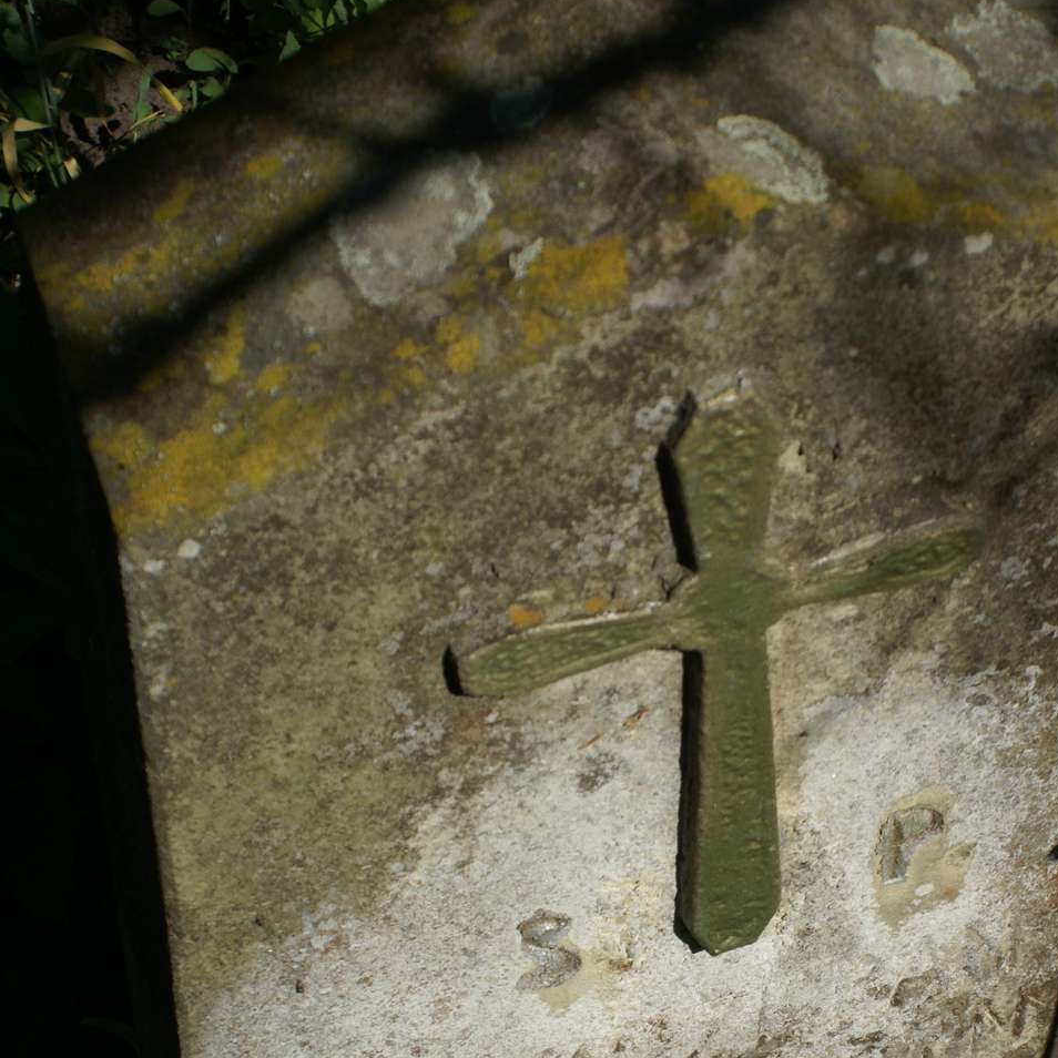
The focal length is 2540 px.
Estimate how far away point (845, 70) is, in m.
0.845
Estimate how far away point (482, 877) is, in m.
0.913
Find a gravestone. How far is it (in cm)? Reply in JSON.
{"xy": [683, 664], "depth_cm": 88.2}
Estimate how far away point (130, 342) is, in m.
0.804
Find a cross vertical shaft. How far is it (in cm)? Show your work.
Position in the image: (721, 657)
Endpoints: (681, 924), (756, 406)
Span in the image = sqrt((756 - 681)^2 + (924 - 406)^2) = 523 px
Real span: about 17.9 cm
Distance = focal length * real span / span in the image = 2540 * 17.9 / 523 = 86.9 cm
